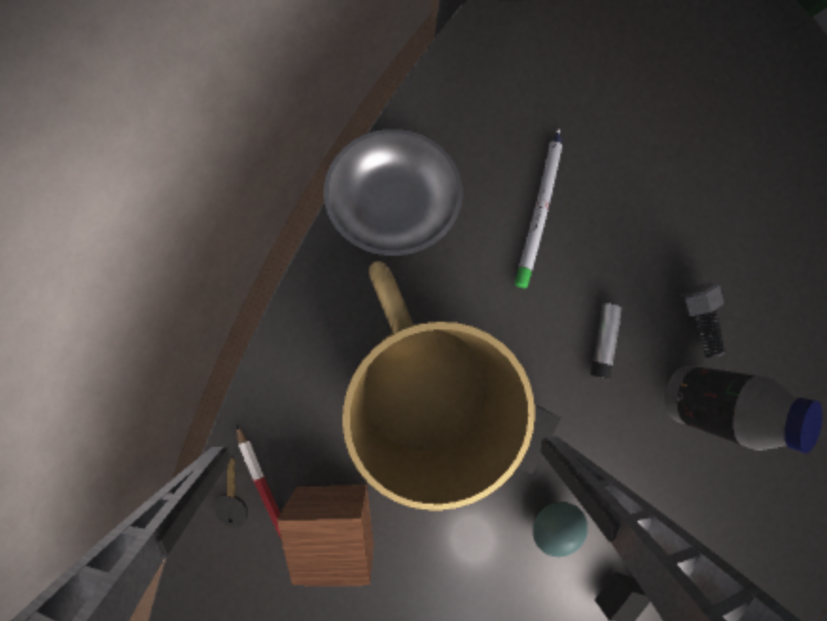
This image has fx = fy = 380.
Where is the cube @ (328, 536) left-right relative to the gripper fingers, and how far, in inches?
Left 1.2 in.
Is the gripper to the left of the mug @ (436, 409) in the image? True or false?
True.
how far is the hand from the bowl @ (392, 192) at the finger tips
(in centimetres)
18.2 cm.
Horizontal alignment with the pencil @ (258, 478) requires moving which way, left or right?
Left.
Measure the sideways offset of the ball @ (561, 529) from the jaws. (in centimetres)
Right 11.4 cm.
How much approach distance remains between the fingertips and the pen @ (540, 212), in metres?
0.144 m.
